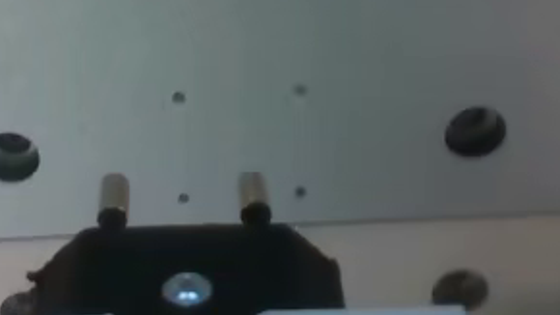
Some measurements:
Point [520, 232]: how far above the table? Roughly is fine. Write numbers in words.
Zero inches.
